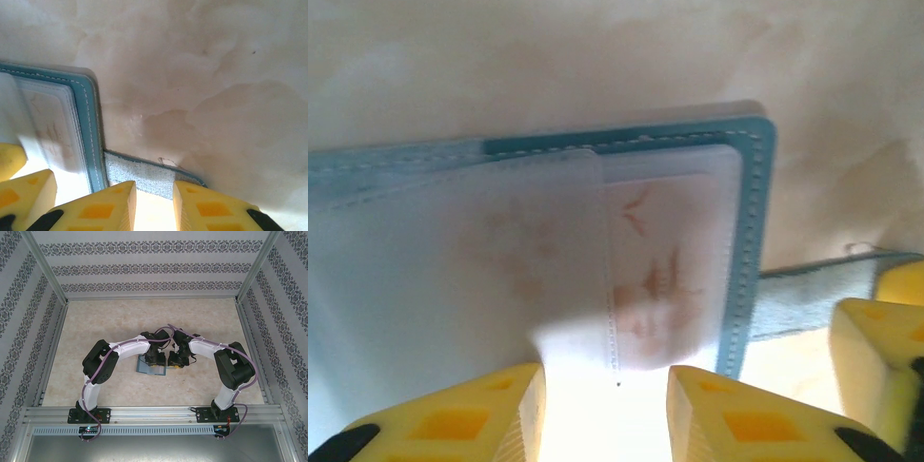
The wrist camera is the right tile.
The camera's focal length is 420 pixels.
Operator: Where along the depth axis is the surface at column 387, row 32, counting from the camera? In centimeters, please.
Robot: 6.4 centimeters
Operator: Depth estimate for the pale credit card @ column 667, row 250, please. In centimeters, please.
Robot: 9.3 centimeters
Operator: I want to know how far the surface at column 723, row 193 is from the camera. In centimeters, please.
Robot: 9.1 centimeters
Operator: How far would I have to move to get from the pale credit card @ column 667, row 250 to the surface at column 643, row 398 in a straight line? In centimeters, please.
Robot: 4.5 centimeters
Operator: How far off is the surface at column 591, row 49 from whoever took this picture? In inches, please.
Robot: 2.9 inches
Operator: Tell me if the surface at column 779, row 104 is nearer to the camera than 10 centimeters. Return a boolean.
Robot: true
